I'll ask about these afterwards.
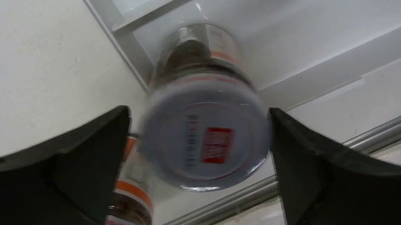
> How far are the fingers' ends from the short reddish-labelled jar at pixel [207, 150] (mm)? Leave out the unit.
30
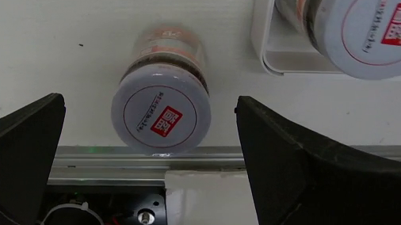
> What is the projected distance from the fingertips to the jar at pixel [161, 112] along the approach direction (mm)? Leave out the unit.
14
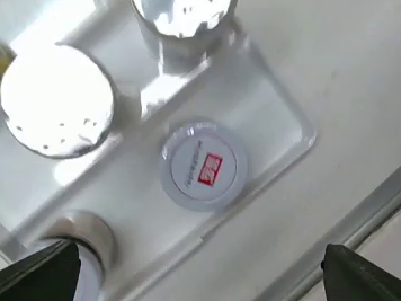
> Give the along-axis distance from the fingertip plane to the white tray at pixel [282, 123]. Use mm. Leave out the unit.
223
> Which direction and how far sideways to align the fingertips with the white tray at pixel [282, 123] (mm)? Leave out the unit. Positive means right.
64
